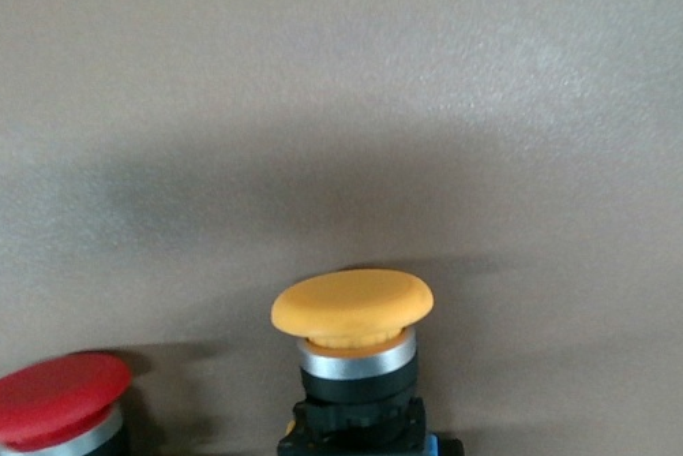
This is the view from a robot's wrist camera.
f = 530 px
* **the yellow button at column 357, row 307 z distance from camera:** 13 cm
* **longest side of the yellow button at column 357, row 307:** 4 cm
